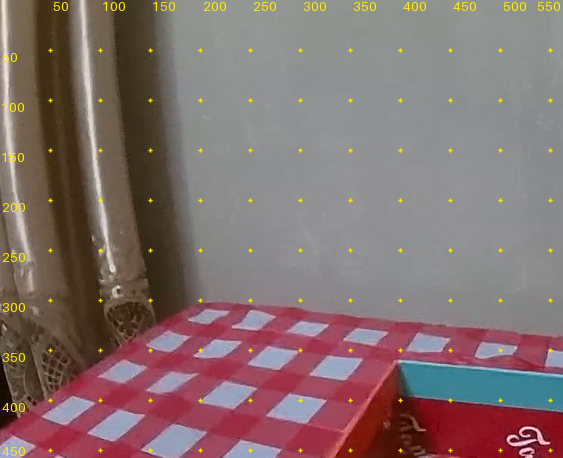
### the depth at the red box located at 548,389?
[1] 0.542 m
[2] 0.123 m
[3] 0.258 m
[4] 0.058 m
[3]

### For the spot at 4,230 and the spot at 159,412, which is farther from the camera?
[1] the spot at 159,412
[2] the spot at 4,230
[2]

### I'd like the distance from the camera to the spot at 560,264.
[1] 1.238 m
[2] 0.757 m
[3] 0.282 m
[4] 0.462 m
[4]

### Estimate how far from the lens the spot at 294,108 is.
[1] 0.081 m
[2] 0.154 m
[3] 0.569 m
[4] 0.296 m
[3]

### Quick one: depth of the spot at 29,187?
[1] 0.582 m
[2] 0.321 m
[1]

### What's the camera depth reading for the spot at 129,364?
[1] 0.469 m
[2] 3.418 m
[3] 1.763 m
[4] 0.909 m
[1]

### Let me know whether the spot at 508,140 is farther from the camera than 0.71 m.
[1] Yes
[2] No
[2]

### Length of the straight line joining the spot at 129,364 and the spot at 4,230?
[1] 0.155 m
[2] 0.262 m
[2]

